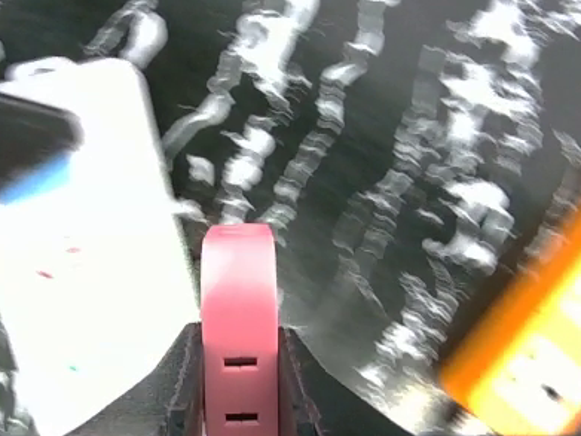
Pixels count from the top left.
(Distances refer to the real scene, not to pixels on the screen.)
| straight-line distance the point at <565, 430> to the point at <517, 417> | 5.6 cm |
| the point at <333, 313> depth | 29.0 cm |
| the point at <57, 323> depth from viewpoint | 26.4 cm |
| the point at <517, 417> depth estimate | 27.5 cm |
